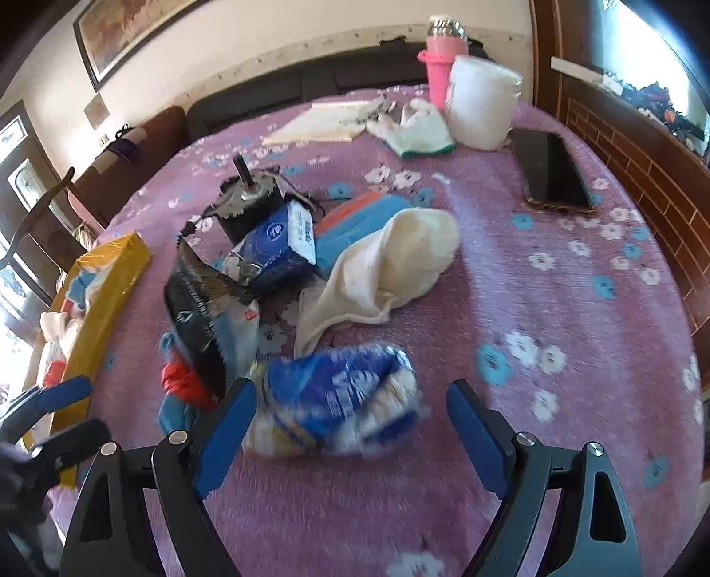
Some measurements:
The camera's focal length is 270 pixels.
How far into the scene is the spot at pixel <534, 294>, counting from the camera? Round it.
0.15 m.
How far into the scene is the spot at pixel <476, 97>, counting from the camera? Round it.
0.21 m.
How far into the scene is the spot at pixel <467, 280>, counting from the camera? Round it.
0.17 m.
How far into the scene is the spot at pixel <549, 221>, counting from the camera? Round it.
0.19 m.
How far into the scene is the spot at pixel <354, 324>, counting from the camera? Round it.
0.17 m.
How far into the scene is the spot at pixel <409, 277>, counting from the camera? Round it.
0.14 m.
